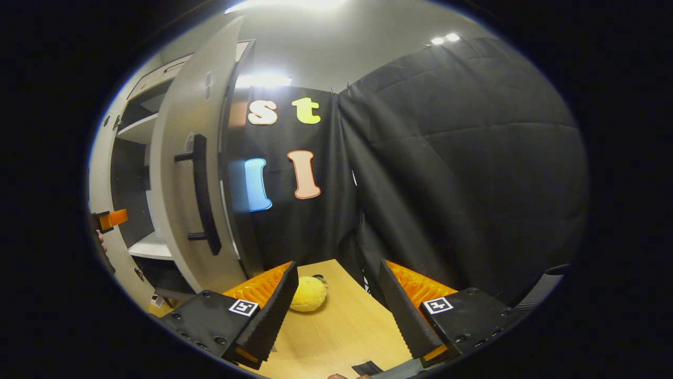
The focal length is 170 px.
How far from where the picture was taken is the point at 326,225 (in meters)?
1.002

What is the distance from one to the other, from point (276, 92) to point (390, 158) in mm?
909

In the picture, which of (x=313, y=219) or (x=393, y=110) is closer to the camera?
(x=393, y=110)

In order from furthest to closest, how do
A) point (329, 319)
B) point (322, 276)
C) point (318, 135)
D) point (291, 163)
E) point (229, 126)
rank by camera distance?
point (318, 135)
point (291, 163)
point (322, 276)
point (329, 319)
point (229, 126)

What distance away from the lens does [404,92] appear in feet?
2.146

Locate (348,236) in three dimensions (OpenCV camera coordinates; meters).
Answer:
(0.075, 0.312, 1.032)

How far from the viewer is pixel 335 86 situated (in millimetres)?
1248

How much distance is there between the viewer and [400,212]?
754 millimetres

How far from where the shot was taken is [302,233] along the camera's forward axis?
89.8 centimetres

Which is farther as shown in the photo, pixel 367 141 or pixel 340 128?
pixel 340 128

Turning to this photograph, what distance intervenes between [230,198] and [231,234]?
0.094 meters

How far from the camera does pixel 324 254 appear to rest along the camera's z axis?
3.185ft

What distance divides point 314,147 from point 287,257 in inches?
29.82

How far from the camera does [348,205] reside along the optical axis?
3.413 feet

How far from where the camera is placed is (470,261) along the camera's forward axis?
439mm

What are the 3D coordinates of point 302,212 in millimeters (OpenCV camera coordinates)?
(-192, 122, 908)

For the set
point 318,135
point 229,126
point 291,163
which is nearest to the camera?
point 229,126

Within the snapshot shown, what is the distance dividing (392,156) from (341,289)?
74.5 cm

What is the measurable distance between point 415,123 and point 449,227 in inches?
20.76

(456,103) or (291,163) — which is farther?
(291,163)

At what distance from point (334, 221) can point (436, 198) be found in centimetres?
62.4

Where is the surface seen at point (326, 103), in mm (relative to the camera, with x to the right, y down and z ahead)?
(-80, -783, 1119)

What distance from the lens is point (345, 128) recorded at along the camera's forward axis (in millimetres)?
1089
